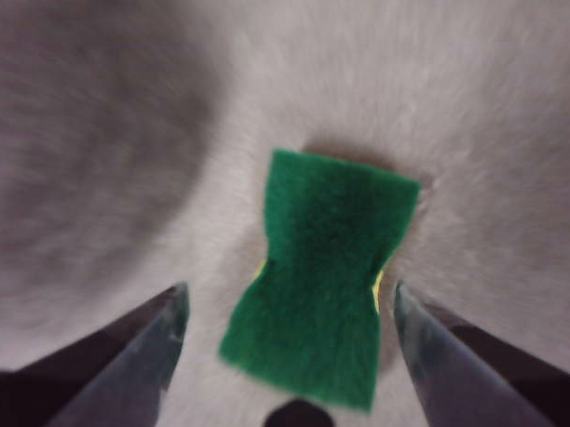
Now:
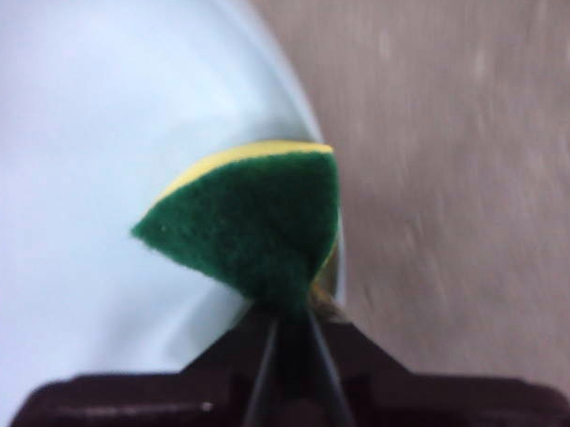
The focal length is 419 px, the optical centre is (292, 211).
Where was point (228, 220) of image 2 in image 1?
moved
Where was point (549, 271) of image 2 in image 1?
out of view
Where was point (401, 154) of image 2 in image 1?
[402, 89]
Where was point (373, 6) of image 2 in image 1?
out of view
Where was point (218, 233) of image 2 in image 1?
moved
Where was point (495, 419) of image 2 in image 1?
on the gripper
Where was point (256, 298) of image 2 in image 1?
on the gripper
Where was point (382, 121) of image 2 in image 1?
[374, 51]
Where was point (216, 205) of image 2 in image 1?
moved
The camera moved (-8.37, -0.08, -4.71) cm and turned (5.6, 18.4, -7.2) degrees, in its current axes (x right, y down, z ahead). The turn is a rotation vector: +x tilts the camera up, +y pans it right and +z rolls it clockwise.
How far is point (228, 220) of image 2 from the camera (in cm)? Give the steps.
Same point in image 1: it moved, so can't triangulate
Estimated depth ≈ 11.8 cm
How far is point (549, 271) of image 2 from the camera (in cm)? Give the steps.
Same point in image 1: out of view, so can't triangulate
Estimated depth ≈ 28.8 cm
